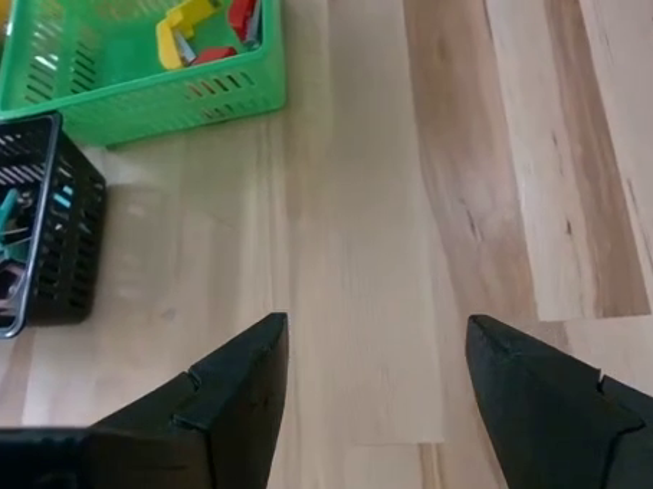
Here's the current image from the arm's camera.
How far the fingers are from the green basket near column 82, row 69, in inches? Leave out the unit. 12
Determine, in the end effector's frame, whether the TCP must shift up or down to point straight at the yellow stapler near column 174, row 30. up
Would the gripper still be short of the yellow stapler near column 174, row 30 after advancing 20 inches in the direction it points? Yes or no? no
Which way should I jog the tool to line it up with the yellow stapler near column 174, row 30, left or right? left
